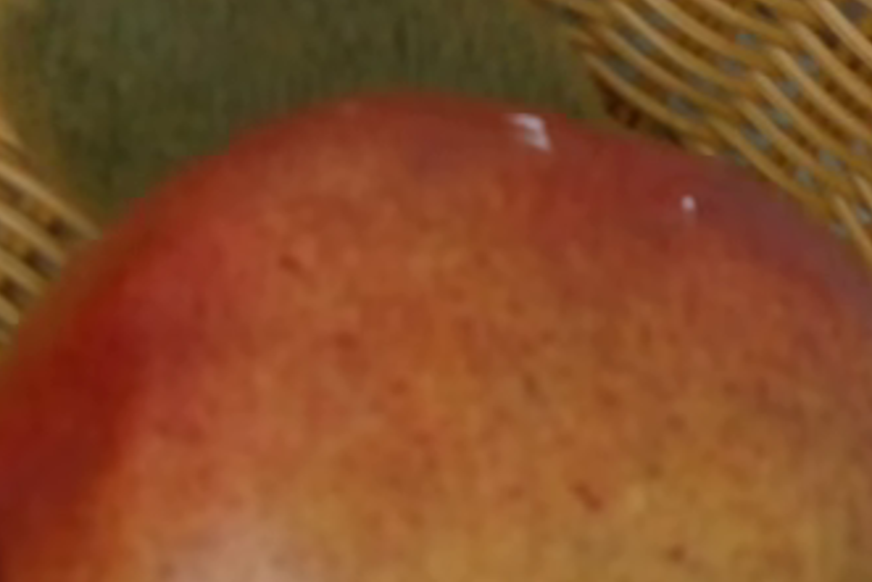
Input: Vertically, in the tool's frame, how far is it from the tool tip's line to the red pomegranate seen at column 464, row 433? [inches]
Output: up: 1.0
